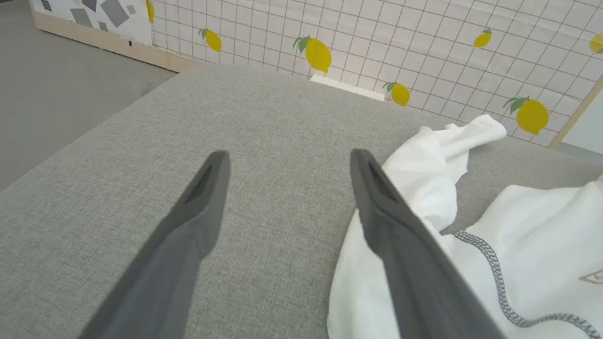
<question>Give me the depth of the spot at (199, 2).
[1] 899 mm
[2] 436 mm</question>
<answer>1</answer>
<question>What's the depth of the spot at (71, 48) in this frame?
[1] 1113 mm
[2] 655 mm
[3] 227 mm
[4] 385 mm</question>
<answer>1</answer>
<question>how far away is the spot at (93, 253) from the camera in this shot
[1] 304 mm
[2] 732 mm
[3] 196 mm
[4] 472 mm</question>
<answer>3</answer>
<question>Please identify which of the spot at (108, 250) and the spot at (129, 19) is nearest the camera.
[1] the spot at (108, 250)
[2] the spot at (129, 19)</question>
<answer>1</answer>
